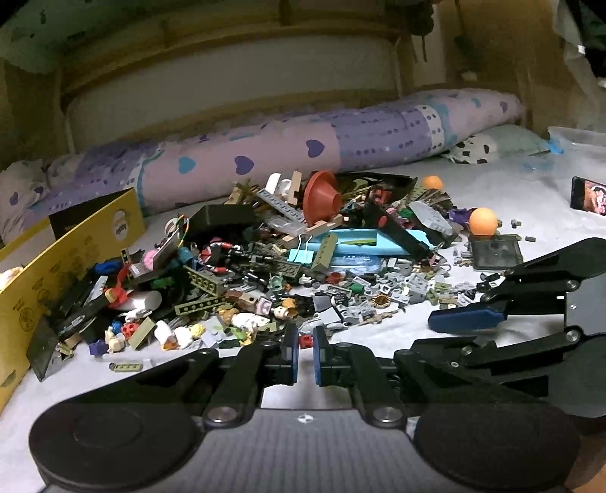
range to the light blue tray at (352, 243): 30.7 centimetres
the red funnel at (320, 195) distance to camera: 31.7 centimetres
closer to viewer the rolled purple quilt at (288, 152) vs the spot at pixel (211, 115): the rolled purple quilt at (288, 152)
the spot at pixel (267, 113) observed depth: 134.7 centimetres
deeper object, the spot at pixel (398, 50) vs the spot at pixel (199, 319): the spot at pixel (398, 50)
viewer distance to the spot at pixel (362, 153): 64.1 centimetres
